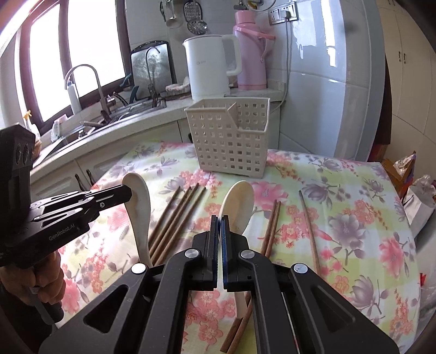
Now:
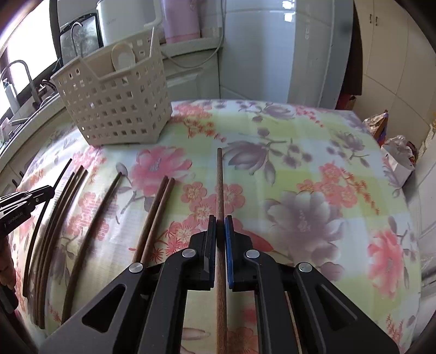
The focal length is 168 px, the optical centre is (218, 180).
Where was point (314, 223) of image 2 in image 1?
[350, 229]
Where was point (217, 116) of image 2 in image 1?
[296, 166]
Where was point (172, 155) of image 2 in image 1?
[275, 188]
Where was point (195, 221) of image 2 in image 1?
[295, 224]
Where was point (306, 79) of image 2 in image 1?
[348, 135]
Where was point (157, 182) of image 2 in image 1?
[270, 203]
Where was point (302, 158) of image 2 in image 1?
[345, 196]
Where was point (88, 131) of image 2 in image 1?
[207, 159]
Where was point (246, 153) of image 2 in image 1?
[316, 191]
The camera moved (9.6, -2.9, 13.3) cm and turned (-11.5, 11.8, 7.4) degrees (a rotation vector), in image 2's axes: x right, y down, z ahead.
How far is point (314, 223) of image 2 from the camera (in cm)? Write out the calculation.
Same point in image 1: (350, 229)
Lens distortion: too large to triangulate
Depth by eye ≈ 13.2 cm
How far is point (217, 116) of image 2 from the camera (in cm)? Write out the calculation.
Same point in image 1: (296, 166)
Lens distortion: too large to triangulate
Depth by eye ≈ 24.0 cm
